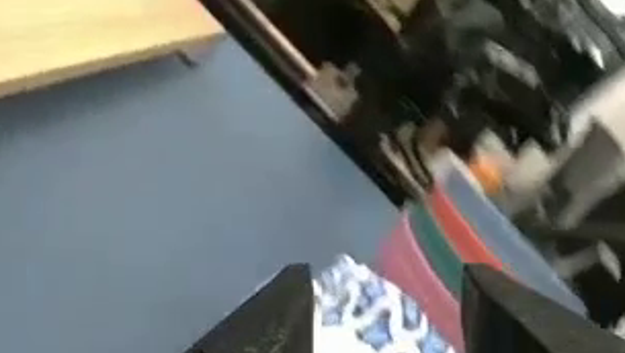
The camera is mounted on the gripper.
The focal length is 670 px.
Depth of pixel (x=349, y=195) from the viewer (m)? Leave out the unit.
0.684
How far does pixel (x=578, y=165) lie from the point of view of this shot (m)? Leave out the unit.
3.329
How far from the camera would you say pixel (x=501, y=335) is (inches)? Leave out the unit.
3.4
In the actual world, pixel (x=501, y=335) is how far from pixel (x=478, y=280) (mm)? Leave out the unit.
12
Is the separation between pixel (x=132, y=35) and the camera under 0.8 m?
Yes
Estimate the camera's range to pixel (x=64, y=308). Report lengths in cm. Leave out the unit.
29.6
